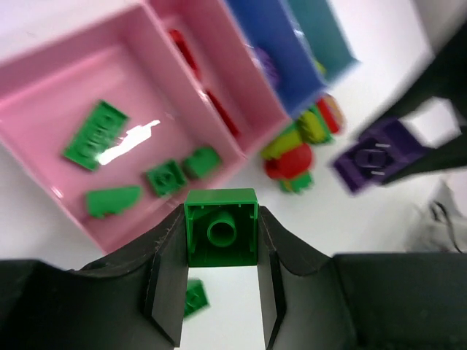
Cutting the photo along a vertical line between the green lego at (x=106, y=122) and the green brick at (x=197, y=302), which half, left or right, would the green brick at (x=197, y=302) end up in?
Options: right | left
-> right
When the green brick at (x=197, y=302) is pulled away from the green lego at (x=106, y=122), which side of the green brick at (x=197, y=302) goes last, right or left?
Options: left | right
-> left
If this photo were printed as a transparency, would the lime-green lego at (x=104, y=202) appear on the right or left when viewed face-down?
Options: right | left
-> right
